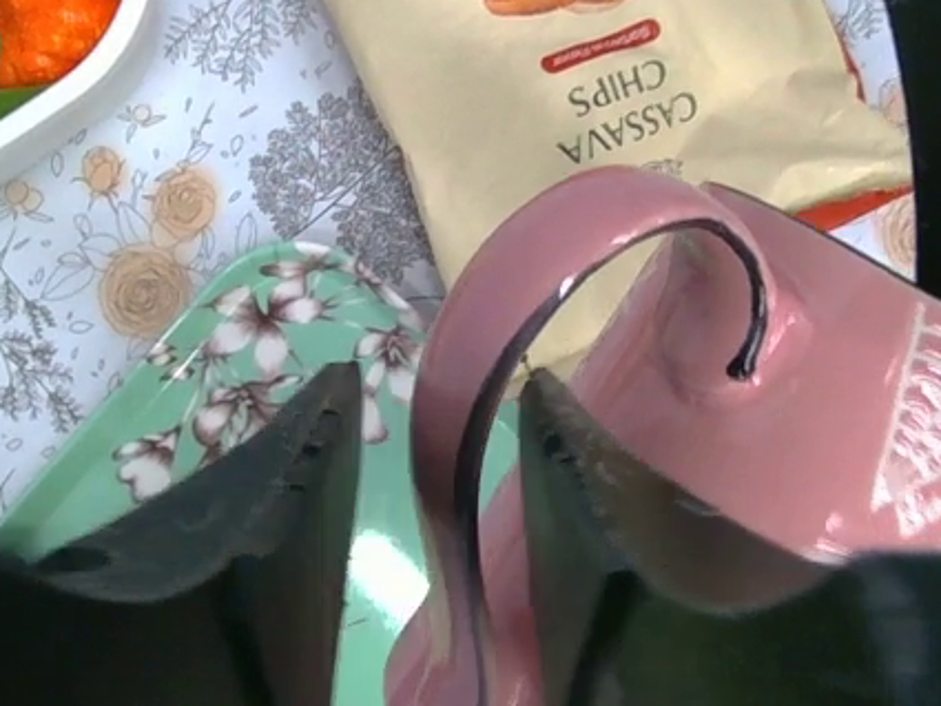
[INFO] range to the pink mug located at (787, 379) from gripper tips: 5.2 centimetres
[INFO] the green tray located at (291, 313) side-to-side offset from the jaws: 6.3 centimetres to the left
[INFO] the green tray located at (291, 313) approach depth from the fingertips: 15.5 centimetres
